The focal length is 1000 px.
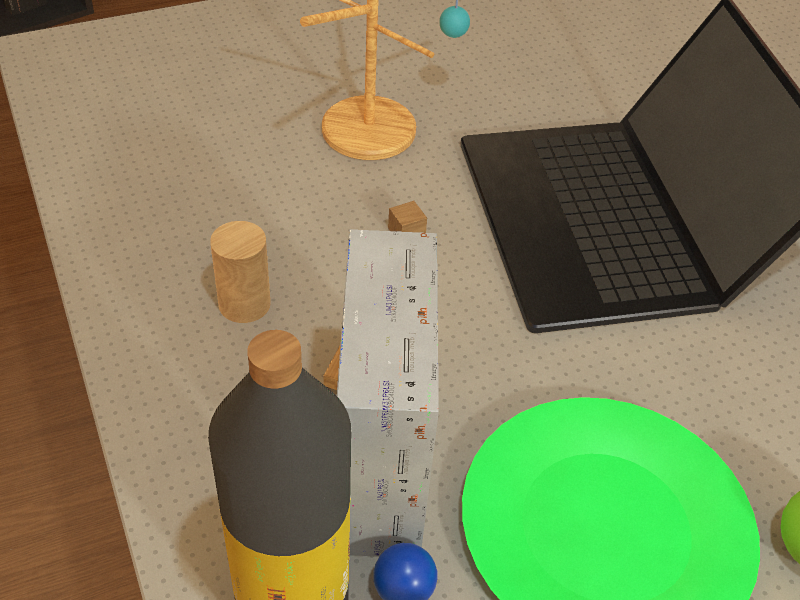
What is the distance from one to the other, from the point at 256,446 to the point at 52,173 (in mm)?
657

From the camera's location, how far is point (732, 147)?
104.6 centimetres

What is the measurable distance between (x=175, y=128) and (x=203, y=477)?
487 mm

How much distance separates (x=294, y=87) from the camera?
1248 millimetres

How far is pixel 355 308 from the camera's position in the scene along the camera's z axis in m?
0.731

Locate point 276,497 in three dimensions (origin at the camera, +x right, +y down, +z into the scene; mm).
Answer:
(-73, 117, 595)

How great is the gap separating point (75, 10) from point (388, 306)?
1.967m

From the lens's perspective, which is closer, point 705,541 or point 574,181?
point 705,541

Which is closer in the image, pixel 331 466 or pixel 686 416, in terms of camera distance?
pixel 331 466

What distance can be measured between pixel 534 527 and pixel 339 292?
1.041 feet

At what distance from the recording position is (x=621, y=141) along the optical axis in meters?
1.186

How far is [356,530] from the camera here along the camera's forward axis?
790 millimetres

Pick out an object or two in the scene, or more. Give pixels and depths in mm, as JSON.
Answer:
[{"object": "bottle", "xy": [283, 478], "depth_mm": 588}, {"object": "box", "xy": [389, 384], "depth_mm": 685}]

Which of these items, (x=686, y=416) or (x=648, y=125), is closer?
(x=686, y=416)

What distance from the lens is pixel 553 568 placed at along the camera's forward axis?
817mm

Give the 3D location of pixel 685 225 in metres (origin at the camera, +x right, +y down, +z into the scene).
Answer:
(0.308, -0.080, 1.081)

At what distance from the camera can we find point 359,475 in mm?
732

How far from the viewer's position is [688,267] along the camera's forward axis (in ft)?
3.434
